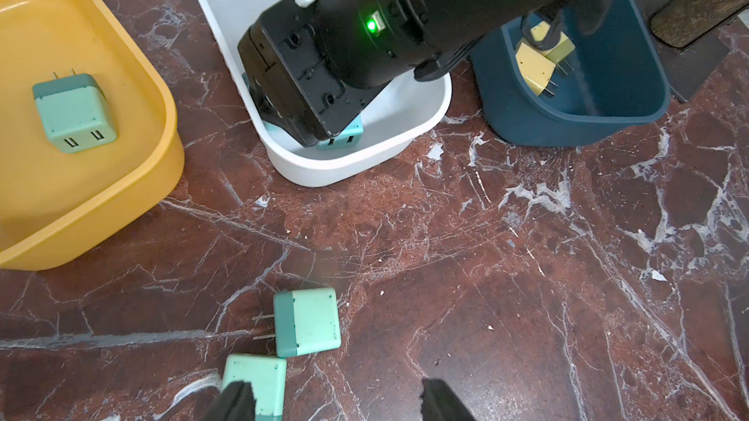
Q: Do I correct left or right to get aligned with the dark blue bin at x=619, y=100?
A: Right
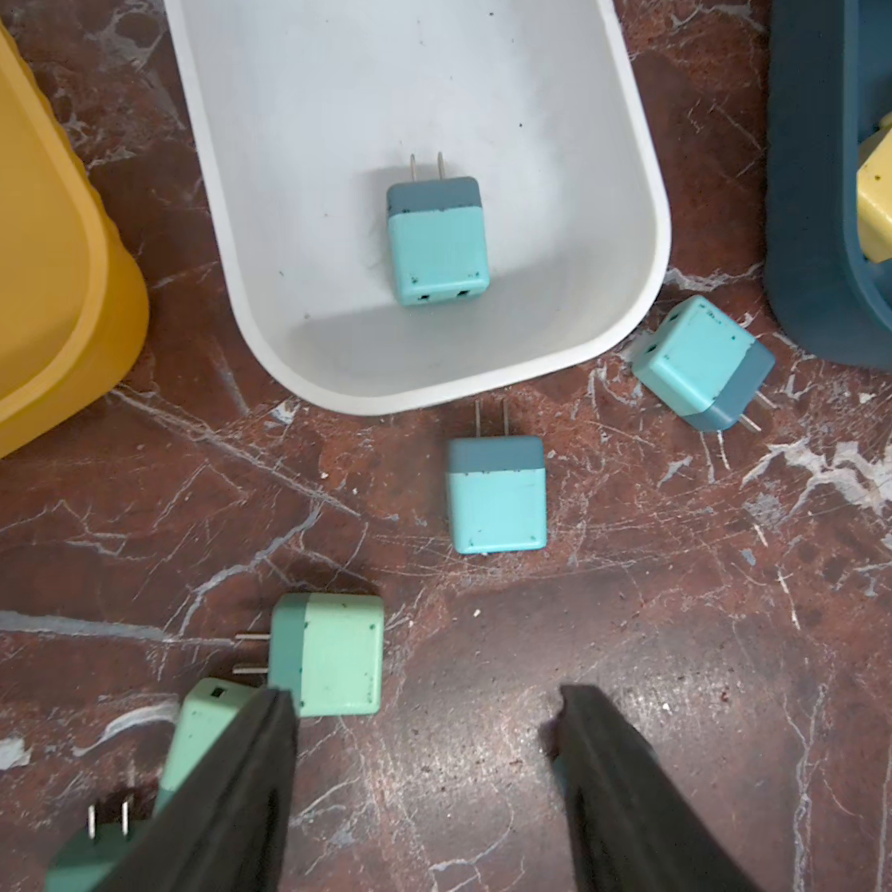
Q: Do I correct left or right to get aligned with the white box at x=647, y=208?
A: Right
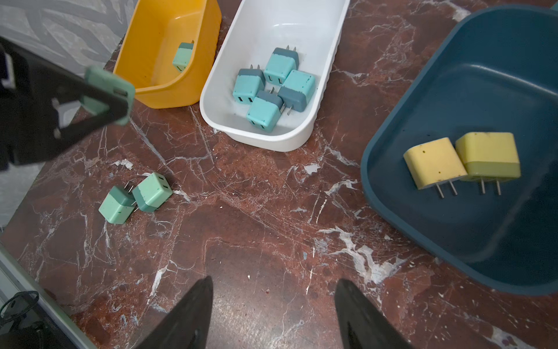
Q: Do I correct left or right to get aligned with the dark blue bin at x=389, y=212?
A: Right
